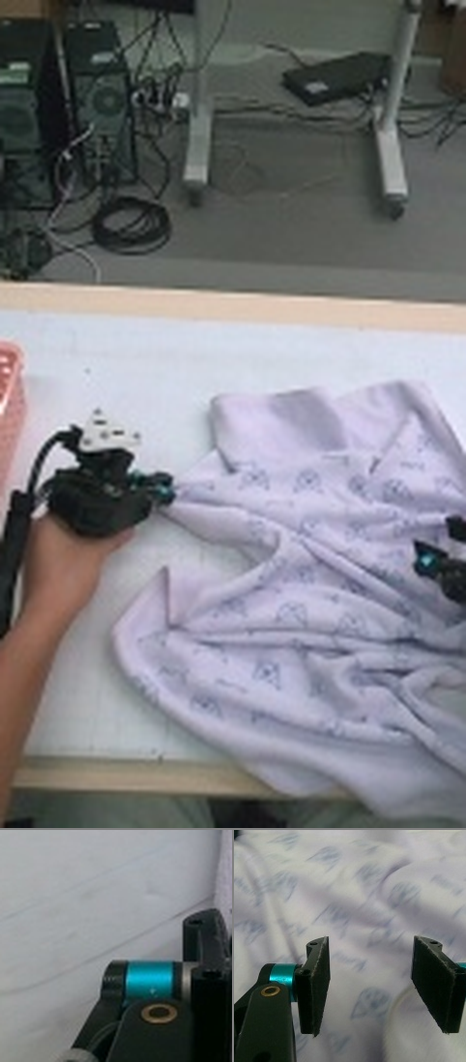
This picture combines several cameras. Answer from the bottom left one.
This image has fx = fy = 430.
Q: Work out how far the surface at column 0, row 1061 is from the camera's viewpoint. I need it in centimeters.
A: That's 11cm.
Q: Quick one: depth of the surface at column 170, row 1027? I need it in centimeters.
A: The camera is 7cm from the surface at column 170, row 1027.
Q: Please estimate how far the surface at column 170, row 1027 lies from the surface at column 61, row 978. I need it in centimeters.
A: Best guess: 6cm.
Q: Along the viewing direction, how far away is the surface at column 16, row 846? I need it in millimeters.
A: It's about 140mm away.
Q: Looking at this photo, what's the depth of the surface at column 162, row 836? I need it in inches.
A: Looks like 6in.
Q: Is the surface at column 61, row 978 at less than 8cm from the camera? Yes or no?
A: No.
